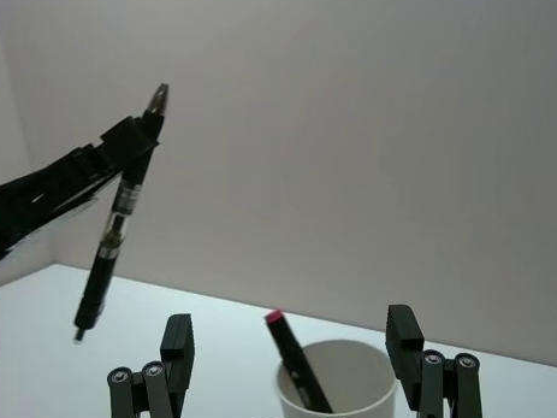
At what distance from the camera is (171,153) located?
684mm

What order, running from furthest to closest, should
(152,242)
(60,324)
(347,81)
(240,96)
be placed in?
(152,242)
(60,324)
(240,96)
(347,81)

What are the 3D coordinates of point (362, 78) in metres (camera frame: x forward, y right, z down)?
(0.499, 0.090, -0.139)

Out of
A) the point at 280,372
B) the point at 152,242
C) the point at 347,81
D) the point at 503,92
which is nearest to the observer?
the point at 280,372

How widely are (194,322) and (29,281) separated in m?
0.36

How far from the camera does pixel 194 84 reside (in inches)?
24.37

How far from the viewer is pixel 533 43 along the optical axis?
1.321 ft

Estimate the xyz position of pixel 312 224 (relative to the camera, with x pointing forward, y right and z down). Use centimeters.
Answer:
(59.9, 4.2, 1.9)

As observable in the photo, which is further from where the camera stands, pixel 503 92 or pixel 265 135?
pixel 265 135

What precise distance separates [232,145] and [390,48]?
9.51 inches

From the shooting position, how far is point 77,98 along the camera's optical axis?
2.499ft

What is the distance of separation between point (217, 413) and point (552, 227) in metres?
0.38

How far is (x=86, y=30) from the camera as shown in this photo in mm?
694

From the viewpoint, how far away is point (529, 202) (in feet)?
1.48

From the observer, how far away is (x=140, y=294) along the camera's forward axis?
74.4 centimetres

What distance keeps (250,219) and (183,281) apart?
0.645ft

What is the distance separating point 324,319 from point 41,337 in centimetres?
39.5

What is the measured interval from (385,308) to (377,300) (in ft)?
0.05

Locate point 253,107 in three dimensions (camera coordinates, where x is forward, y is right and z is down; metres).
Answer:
(0.585, -0.031, -0.126)

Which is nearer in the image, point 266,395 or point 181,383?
point 181,383

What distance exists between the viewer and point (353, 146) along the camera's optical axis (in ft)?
1.75

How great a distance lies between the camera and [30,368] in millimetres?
607
